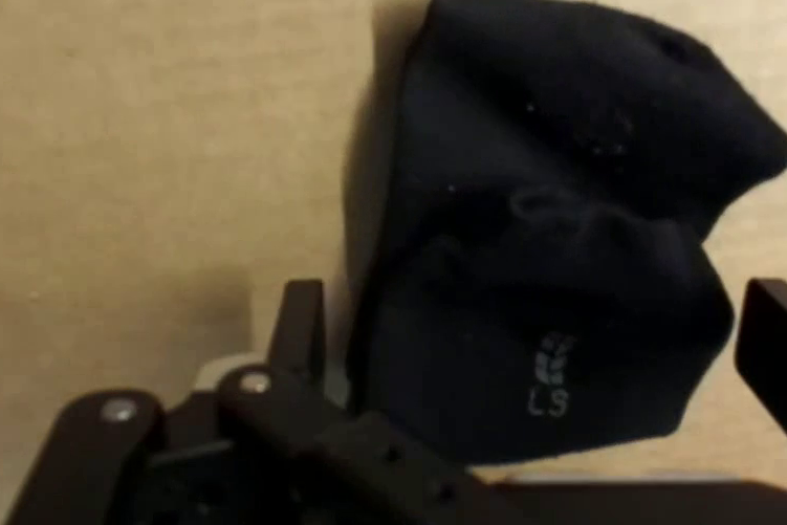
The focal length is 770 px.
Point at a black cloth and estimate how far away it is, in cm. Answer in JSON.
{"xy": [586, 136], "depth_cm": 15.8}
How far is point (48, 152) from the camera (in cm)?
15.7
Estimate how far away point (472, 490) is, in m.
0.085
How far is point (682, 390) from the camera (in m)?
0.175
